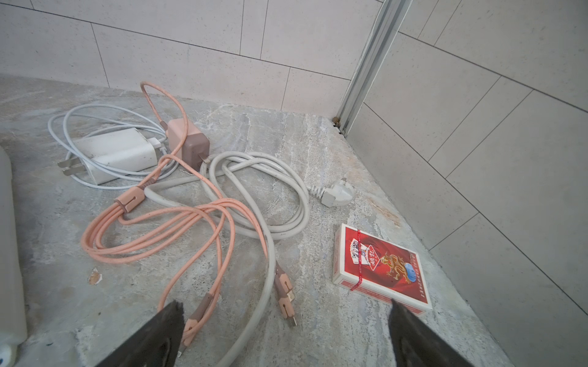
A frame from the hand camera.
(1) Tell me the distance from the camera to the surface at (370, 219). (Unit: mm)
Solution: Approximately 274 mm
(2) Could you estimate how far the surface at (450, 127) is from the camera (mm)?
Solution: Approximately 299 mm
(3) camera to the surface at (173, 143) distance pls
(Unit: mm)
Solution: Approximately 241 mm
